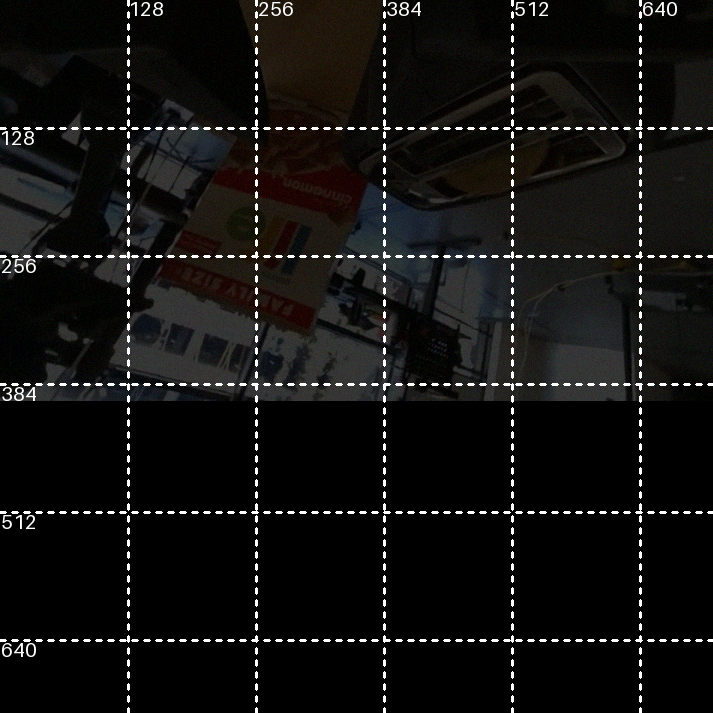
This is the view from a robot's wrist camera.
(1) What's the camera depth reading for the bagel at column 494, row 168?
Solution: about 28 centimeters
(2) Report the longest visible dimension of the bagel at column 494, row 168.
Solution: about 8 centimeters
